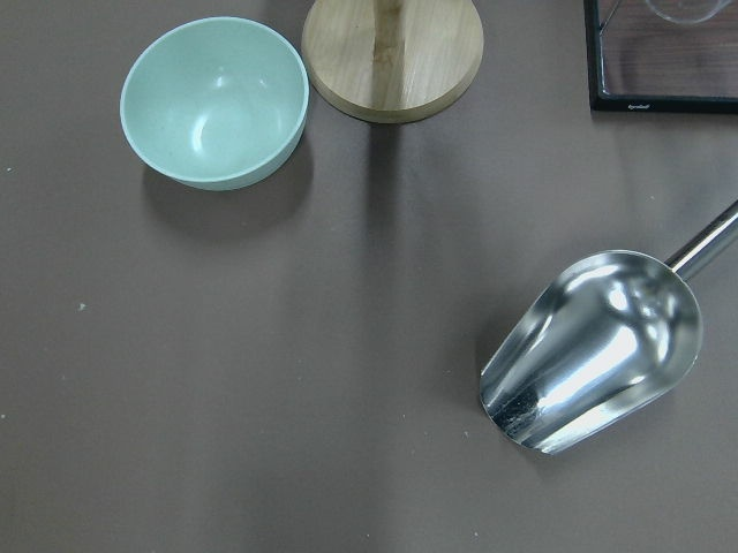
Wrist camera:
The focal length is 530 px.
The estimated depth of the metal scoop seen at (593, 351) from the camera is 355 millimeters.
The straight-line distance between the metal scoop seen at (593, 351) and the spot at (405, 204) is 170 millimeters.
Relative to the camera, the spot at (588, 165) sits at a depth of 413 millimeters.
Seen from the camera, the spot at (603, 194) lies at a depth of 406 millimeters.
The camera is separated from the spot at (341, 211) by 411 millimeters.
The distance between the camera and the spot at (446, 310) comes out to 387 millimeters.
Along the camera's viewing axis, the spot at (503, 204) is 407 millimeters out.
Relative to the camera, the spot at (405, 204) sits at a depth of 411 millimeters.
